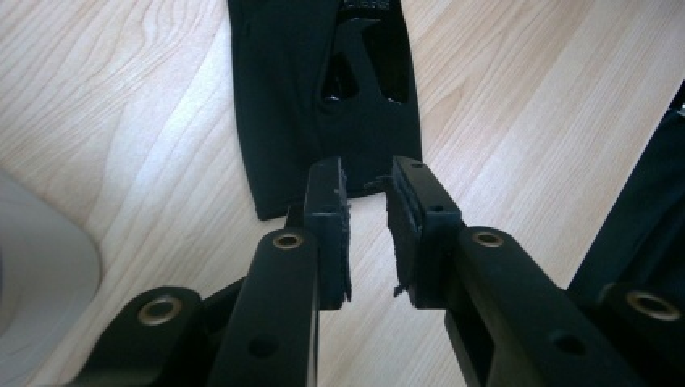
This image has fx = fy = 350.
Of the two, the spot at (x=616, y=149) and the spot at (x=136, y=24), which one is farther back? Reply in plain English.
=> Of the pair the spot at (x=616, y=149) and the spot at (x=136, y=24), the one farther out is the spot at (x=616, y=149).
Of the two, the spot at (x=548, y=187) and the spot at (x=330, y=342), which one is farther back? Reply in plain English.
=> Of the pair the spot at (x=548, y=187) and the spot at (x=330, y=342), the one farther out is the spot at (x=548, y=187).
Of the two, the spot at (x=328, y=287) and the glove @ (x=323, y=89), which one is farther back? Reply in plain English.
=> Of the pair the spot at (x=328, y=287) and the glove @ (x=323, y=89), the one farther out is the glove @ (x=323, y=89).
Tell me the distance from the viewpoint to the spot at (x=104, y=181). Measure in mm. No need to be exact. Reply in plain English.
=> The distance from the camera to the spot at (x=104, y=181) is 176 mm.
